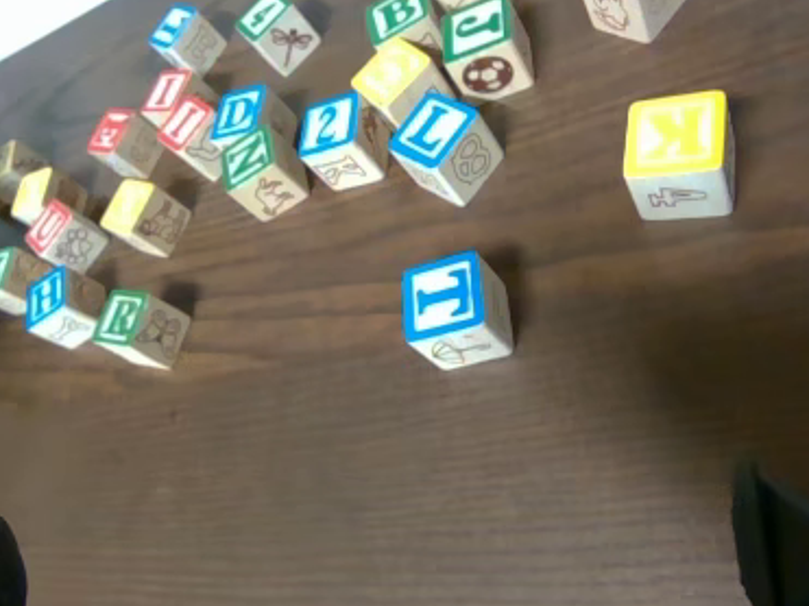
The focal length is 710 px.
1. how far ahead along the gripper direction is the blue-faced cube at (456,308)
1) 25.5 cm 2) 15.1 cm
2
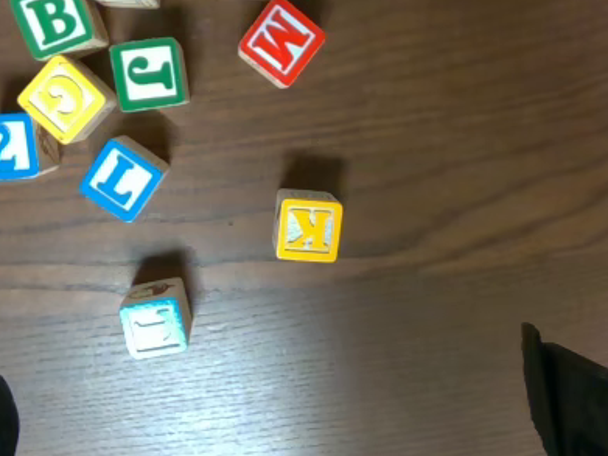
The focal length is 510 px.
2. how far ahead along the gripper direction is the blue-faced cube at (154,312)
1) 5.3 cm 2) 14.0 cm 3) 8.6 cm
2
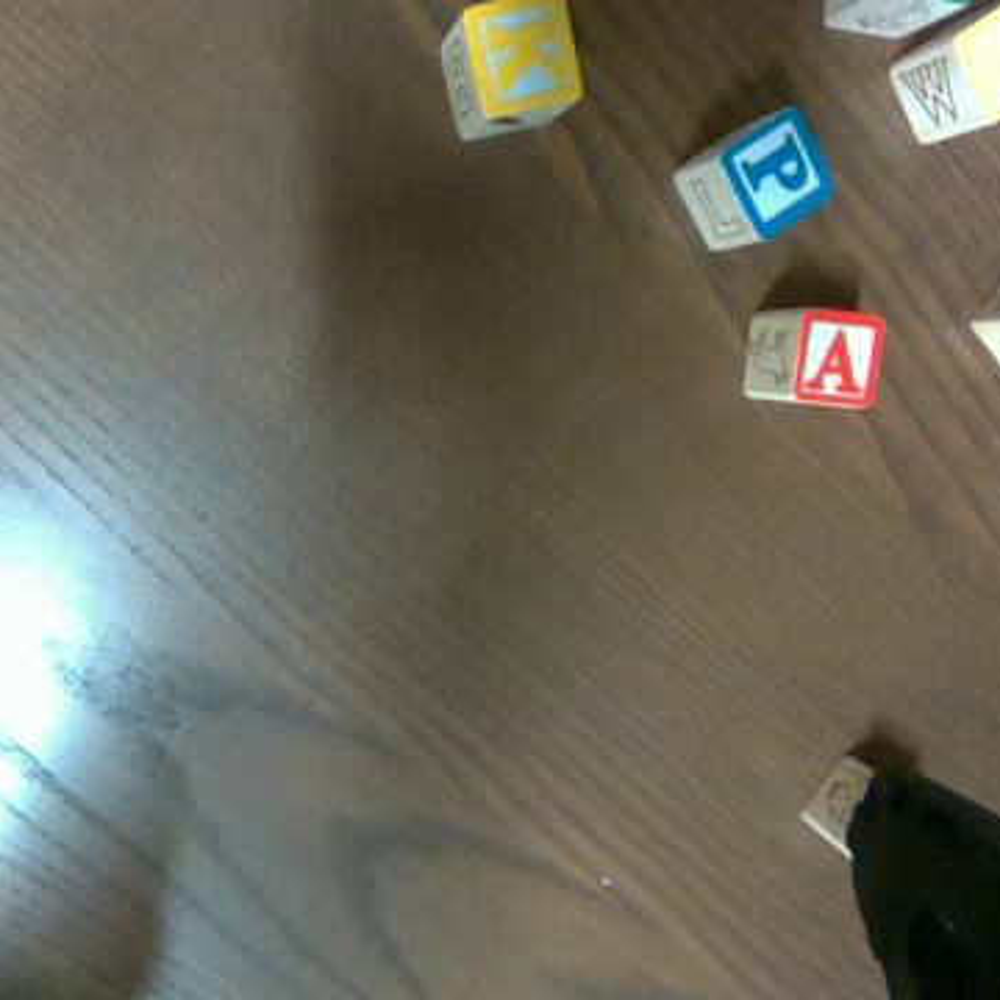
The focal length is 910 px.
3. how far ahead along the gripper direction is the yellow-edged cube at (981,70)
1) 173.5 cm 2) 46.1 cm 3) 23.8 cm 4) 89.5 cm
3
